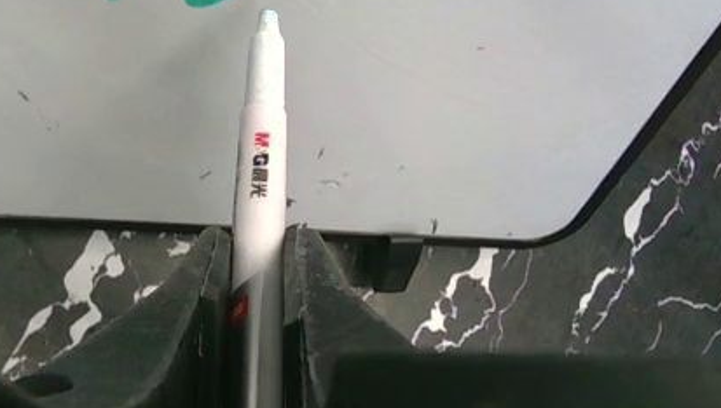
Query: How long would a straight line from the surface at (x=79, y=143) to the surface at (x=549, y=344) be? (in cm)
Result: 22
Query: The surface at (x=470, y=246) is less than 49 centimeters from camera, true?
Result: yes
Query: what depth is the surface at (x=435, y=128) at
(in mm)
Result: 243
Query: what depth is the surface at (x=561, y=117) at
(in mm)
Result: 247
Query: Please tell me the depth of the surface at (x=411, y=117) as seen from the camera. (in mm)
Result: 238
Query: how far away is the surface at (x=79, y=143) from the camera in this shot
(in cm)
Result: 22
